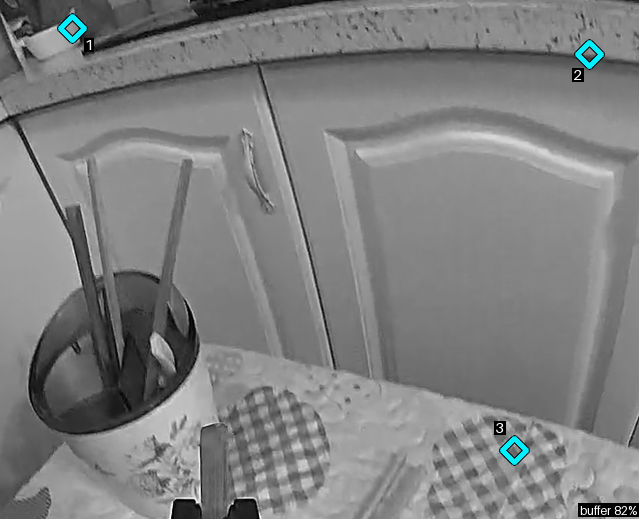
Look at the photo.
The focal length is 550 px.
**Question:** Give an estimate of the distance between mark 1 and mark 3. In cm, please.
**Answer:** 102.5

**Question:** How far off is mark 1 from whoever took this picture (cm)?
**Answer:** 94.1

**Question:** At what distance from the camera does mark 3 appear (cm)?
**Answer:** 35.5

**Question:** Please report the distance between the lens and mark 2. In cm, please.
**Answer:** 40.0

